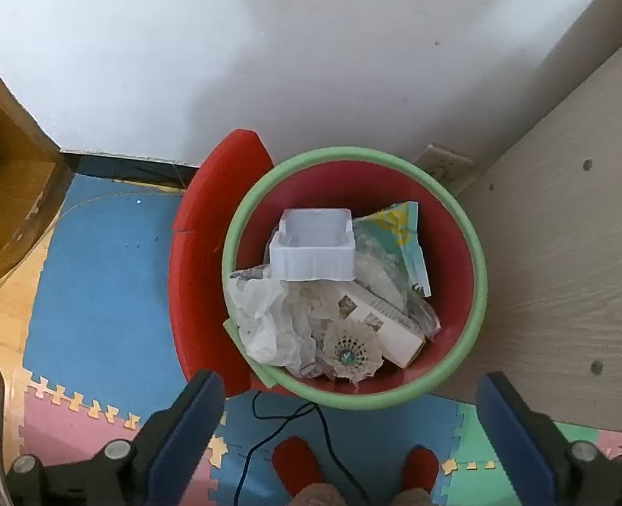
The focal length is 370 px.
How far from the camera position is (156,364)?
2.398ft

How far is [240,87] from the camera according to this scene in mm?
468

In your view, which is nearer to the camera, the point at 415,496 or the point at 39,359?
the point at 415,496

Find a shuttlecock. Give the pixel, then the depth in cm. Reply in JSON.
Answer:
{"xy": [350, 358], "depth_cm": 34.1}

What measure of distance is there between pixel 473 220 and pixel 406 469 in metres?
0.571

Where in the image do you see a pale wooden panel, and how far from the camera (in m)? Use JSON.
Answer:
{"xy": [613, 250], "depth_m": 0.223}

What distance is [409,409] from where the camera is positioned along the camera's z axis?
2.457ft

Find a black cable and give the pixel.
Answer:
(265, 439)

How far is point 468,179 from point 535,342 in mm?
329

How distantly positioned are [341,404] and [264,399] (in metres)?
0.512

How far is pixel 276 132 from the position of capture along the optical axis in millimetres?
569

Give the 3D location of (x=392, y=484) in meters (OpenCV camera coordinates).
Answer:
(0.177, 0.533, 0.702)

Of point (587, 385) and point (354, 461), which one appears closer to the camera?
point (587, 385)

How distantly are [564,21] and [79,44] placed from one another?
596 millimetres

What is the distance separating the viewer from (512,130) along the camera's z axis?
430mm

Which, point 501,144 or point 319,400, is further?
point 501,144

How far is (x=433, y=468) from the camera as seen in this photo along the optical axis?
68.1 cm

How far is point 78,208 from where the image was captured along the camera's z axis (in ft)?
2.625

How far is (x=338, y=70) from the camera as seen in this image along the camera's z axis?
1.335 feet

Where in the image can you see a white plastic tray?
[313,247]

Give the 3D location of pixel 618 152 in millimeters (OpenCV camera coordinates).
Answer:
(263, -94, 224)
